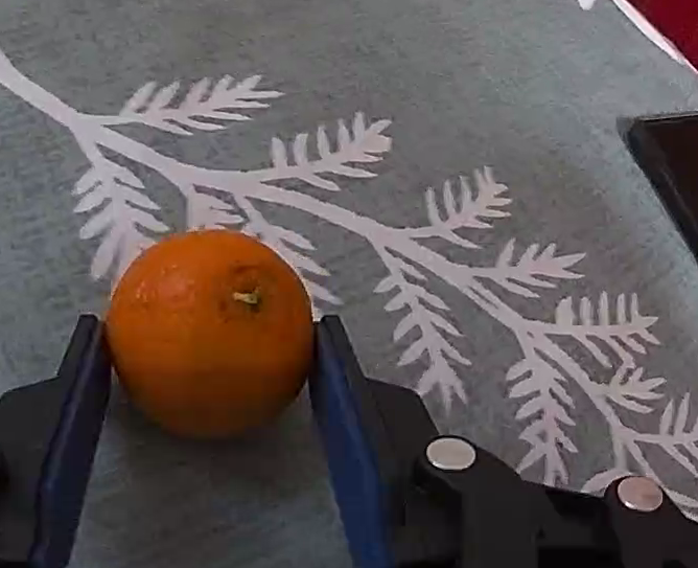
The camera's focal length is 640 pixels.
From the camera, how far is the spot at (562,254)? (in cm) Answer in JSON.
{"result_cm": 19}
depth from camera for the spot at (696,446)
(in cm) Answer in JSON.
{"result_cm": 17}
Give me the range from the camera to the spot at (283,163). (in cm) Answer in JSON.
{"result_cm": 17}
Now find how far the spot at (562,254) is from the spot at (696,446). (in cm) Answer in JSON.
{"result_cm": 7}
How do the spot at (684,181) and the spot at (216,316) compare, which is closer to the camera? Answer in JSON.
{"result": "spot at (216,316)"}
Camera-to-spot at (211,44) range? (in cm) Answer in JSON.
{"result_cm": 18}
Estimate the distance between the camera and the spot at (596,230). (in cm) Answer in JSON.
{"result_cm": 20}
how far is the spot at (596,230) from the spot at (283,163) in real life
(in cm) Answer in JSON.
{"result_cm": 10}
